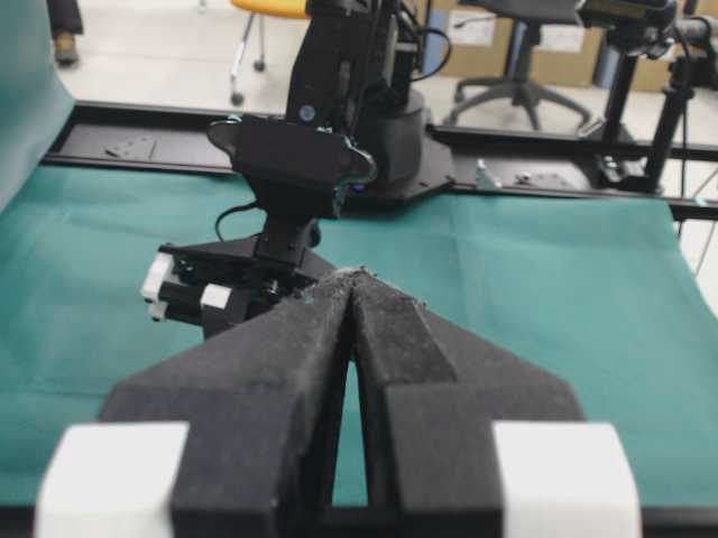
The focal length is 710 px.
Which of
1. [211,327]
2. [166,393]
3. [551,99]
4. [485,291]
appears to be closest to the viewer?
[166,393]

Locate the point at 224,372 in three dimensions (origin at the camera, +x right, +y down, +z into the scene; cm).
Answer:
(-1.1, 1.0, 6.7)

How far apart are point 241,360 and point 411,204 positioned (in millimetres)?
696

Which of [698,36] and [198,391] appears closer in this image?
[198,391]

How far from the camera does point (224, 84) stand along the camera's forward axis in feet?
9.843

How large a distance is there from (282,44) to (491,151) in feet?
8.767

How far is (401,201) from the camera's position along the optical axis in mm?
743

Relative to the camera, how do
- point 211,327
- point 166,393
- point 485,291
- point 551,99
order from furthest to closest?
point 551,99 > point 485,291 > point 211,327 > point 166,393

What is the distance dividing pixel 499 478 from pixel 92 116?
0.936m

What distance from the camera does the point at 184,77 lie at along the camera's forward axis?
3054 mm

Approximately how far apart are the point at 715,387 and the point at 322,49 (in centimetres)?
39.2

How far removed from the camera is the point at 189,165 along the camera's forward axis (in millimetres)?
801

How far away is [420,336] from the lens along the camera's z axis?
8.1cm

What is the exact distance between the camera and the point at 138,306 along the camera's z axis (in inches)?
23.29

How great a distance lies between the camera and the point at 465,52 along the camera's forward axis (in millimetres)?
3007

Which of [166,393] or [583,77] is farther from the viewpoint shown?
[583,77]

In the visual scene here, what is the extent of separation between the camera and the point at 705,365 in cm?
57.0

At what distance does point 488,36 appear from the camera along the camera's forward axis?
2.964 meters

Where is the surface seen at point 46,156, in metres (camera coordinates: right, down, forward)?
(-0.335, -0.121, 0.796)

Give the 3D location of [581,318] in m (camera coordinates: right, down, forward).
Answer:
(0.202, 0.047, 0.612)

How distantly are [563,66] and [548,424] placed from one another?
10.830ft

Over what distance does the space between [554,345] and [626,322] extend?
8.0 centimetres
